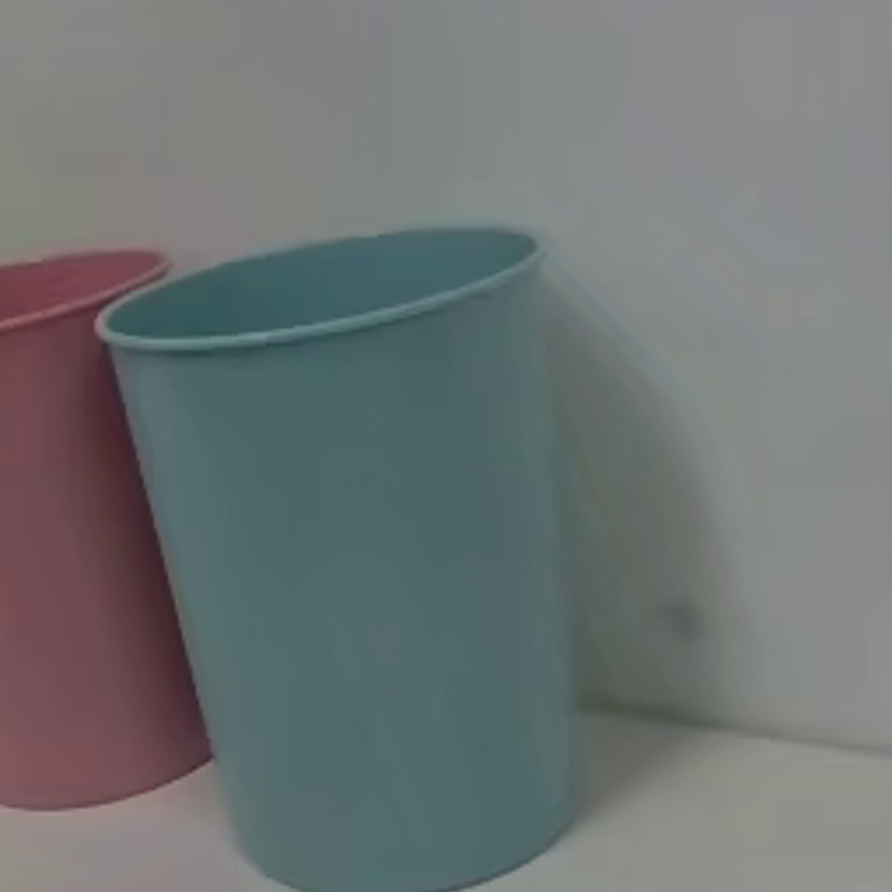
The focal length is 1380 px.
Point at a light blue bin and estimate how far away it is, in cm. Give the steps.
Pixel: (351, 561)
Edge pixels: (175, 594), (563, 546)
Size in pixels = sqrt((563 - 175)^2 + (594 - 546)^2) = 391 px
Real size ≈ 14.3 cm
Depth = focal length * real size / size in pixels = 1380 * 14.3 / 391 = 50.5 cm
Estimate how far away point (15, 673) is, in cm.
60.0
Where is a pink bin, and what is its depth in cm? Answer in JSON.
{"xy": [22, 526], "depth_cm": 56.9}
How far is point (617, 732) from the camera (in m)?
0.606
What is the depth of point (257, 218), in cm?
62.6
